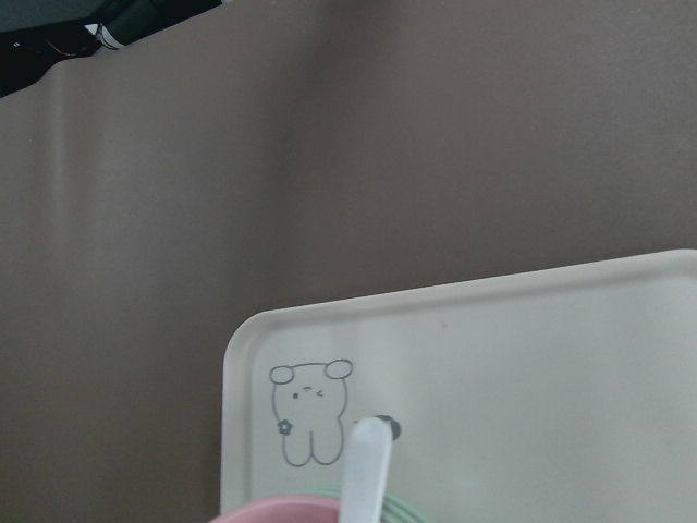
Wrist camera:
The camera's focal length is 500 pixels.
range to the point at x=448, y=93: 13.5 in
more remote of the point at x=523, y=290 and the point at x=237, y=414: the point at x=237, y=414
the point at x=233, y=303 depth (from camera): 14.4 in
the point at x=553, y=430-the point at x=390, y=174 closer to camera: the point at x=553, y=430
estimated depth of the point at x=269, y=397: 13.2 in
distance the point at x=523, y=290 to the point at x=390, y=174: 4.6 in
